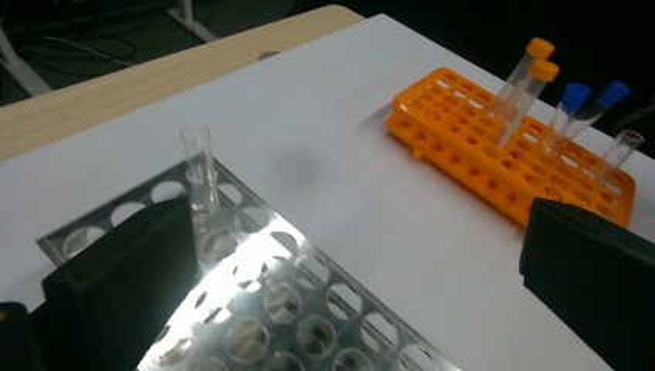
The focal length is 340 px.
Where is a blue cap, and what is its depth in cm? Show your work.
Location: (576, 91)
Edge pixels: (567, 111), (581, 84)
Span in pixels = sqrt((581 - 567)**2 + (111 - 84)**2) = 30 px
True span ~ 2.3 cm
Depth = focal length * true span / span in pixels = 340 * 2.3 / 30 = 26.1 cm
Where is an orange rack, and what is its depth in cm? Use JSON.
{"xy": [442, 122], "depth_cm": 34.0}
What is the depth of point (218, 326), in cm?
15.7
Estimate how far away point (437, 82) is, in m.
0.396
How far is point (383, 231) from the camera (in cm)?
30.1
